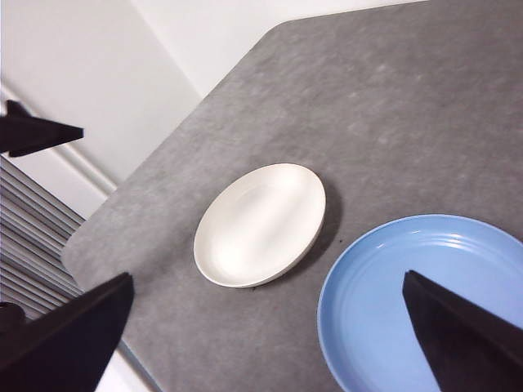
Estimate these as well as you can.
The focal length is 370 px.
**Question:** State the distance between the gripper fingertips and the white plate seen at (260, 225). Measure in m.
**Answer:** 0.387m

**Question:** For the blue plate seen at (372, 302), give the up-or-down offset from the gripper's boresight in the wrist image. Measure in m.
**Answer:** 0.160m down

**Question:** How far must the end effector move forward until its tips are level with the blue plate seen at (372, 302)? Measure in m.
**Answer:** 0.198m

